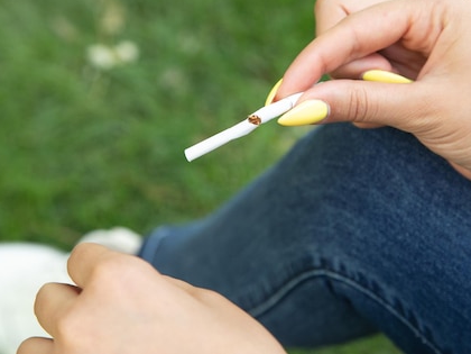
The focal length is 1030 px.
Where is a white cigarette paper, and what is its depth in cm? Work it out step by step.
Location: (242, 127)
Opposite edges: (186, 157), (302, 94)
Size in pixels = sqrt((302 - 186)**2 + (157 - 94)**2) = 132 px
Physical size ~ 5.9 cm
Depth = focal length * physical size / size in pixels = 1030 * 5.9 / 132 = 46.0 cm
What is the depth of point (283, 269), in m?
0.55
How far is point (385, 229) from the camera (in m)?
0.53
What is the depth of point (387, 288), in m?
0.52
